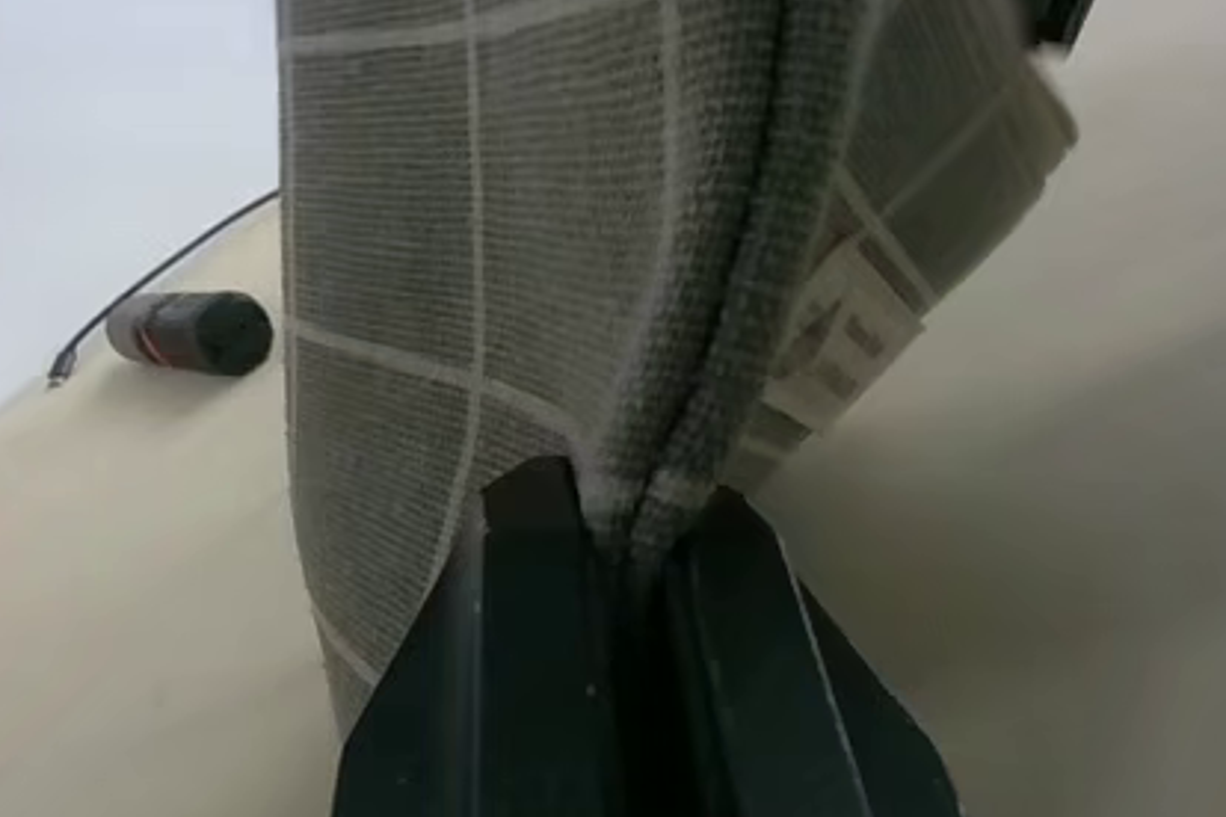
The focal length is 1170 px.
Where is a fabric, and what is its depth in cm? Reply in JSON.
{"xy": [650, 37], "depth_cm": 8.1}
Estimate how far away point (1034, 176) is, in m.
0.163
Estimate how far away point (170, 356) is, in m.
0.533
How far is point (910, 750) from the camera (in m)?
0.065
